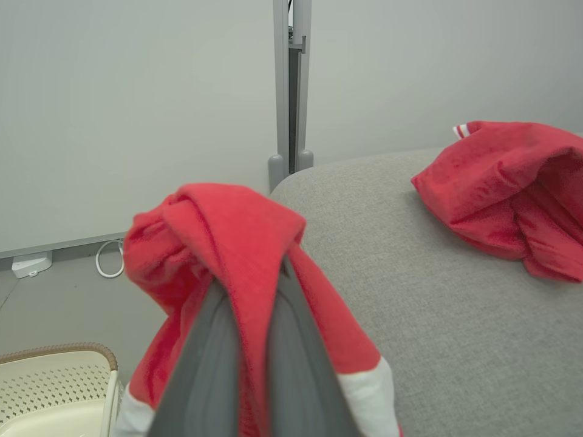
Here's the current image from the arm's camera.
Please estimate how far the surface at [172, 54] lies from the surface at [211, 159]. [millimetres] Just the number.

239

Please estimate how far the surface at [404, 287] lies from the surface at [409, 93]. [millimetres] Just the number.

628

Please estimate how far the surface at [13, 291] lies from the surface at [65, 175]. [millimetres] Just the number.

357

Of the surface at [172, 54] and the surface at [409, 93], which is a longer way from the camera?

surface at [409, 93]

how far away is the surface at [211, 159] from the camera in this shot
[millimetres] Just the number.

709

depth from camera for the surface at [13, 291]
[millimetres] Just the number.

678

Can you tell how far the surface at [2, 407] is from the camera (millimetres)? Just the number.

423

